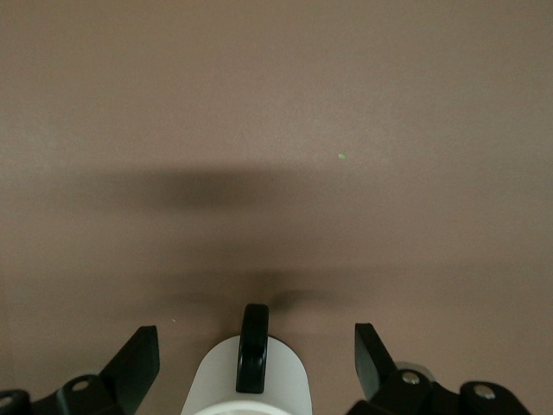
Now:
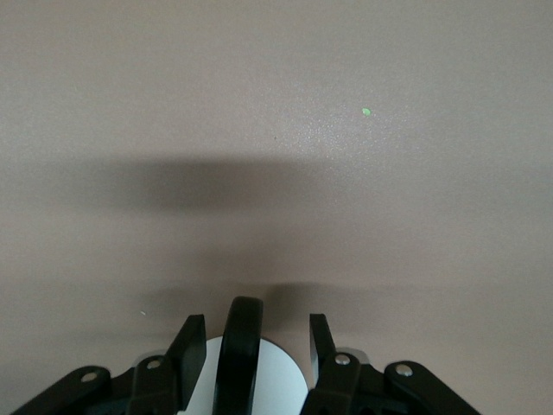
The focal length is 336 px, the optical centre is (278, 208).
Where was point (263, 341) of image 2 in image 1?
[269, 338]
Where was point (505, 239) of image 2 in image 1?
[458, 249]
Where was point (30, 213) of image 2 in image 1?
[81, 246]
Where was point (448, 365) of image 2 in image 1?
[420, 352]
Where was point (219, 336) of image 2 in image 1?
[235, 337]
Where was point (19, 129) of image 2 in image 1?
[72, 180]
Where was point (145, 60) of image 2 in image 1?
[168, 123]
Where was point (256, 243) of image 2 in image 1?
[260, 261]
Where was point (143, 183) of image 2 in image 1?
[170, 218]
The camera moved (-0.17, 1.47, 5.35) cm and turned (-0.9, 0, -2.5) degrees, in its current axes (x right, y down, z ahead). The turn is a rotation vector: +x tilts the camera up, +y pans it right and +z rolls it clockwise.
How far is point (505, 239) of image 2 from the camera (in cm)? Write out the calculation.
Same point in image 1: (458, 249)
Lens distortion: small
Corrected for the turn = (458, 249) rotated by (0.9, 0, 2.5) degrees = (456, 251)
Parallax in x = 456 - 505 = -49 px
Pixels from centre = 456 - 278 = 178 px
Depth = (focal length * move right - pixels from centre * move ahead) / parallax = (336 * (-0.17) - 178 * 5.35) / (-49) = (-57.12 - 952.3) / (-49) = -1009.42 / (-49) = 20.6 cm
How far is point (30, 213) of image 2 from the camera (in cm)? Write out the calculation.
Same point in image 1: (81, 246)
Lens distortion: small
Corrected for the turn = (81, 246) rotated by (0.9, 0, 2.5) degrees = (80, 232)
Parallax in x = 80 - 30 = 50 px
Pixels from centre = 80 - 278 = -198 px
Depth = (focal length * move right - pixels from centre * move ahead) / parallax = (336 * (-0.17) - (-198) * 5.35) / 50 = (-57.12 - (-1059.3)) / 50 = 1002.18 / 50 = 20.0 cm
